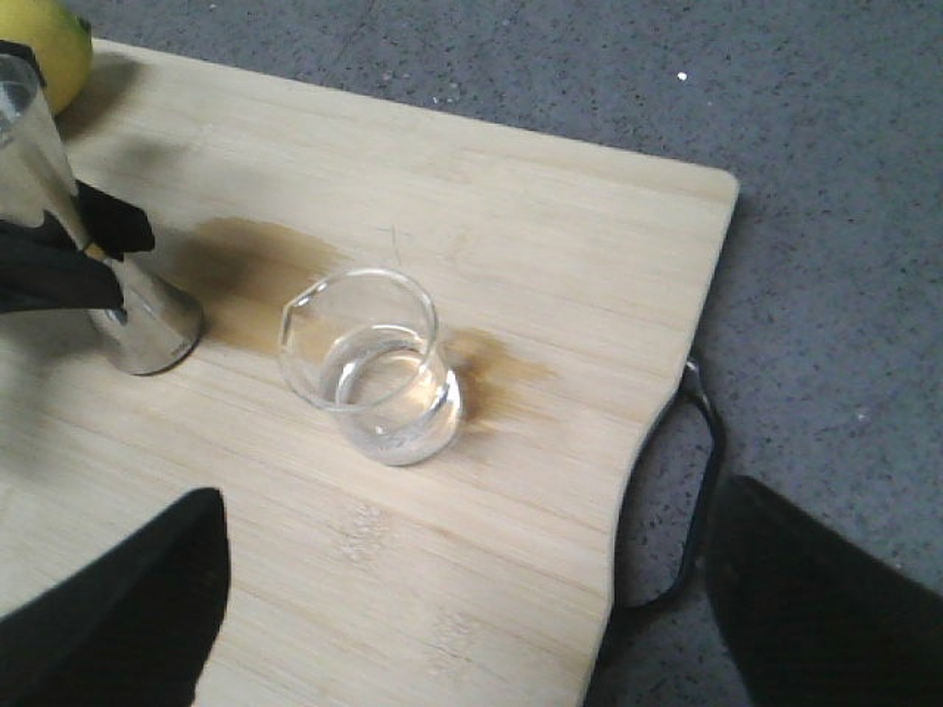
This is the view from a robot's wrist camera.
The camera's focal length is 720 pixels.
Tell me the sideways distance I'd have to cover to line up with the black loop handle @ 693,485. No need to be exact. right by 8 cm
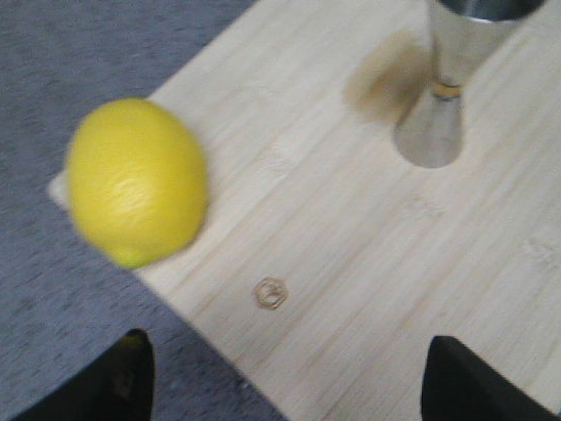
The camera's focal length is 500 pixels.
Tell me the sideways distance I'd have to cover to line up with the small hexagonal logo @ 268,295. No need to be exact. left by 1 cm
